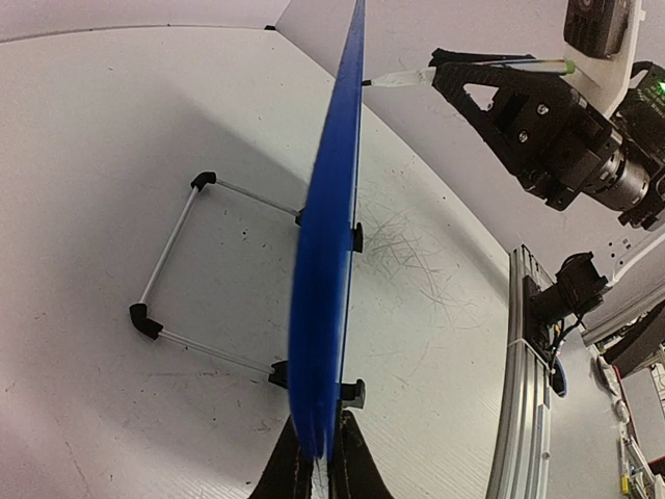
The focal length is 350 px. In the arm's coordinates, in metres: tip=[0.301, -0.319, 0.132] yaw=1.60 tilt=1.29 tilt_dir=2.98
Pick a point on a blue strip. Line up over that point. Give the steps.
Blue strip: pixel (322, 278)
Where the gripper would land: (204, 464)
Offset right in the picture ~ -0.034 m (measured in the arm's xy plane; from this camera angle, the point appears right of the landing spot)
Offset up in the picture ~ 0.003 m
Picture right, in the arm's axes = (cos(yaw), sin(yaw)) = (cos(1.60), sin(1.60)) = (-0.029, 1.000)
Picture up, in the arm's axes = (-sin(yaw), cos(yaw)) = (-1.000, -0.029)
Move = offset right * picture right + offset up * picture up = -0.034 * (-0.029, 1.000) + 0.003 * (-1.000, -0.029) = (-0.002, -0.034) m
Target = tip + move = (0.301, -0.319) + (-0.002, -0.034) = (0.299, -0.353) m
Distance to move = sqrt((-0.002)**2 + (-0.034)**2) = 0.034 m
Lined up to begin with (within 0.02 m)? 0.034 >= 0.02, so no
